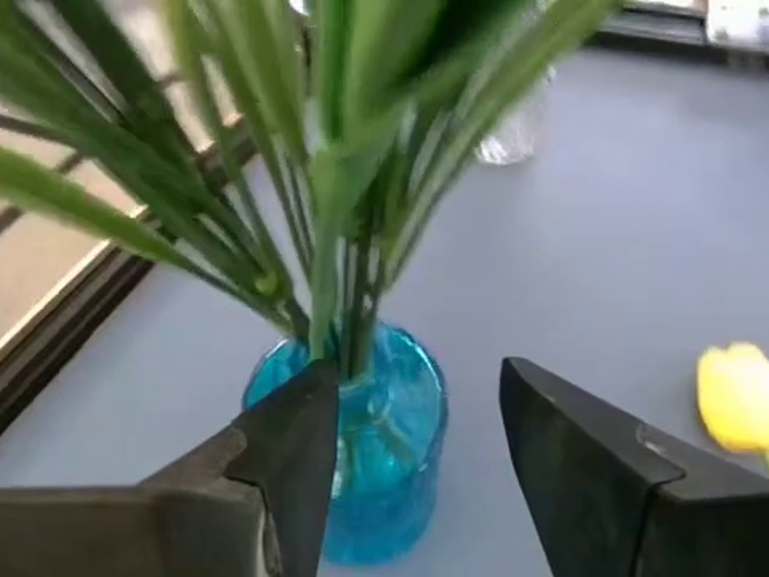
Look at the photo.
- Tell me the distance from the viewpoint to the yellow tulip located at (748, 407). A rough figure will do.
- 21 centimeters
- Is the blue vase positioned less than 5.8 centimeters from the arm's fingertips?
- yes
- Is the yellow tulip located at (748, 407) leftward or rightward of the gripper?
- right
- What is the vertical displacement of the yellow tulip located at (748, 407) from the gripper axis in the tool frame? A rough figure will do.
- down: 6 centimeters
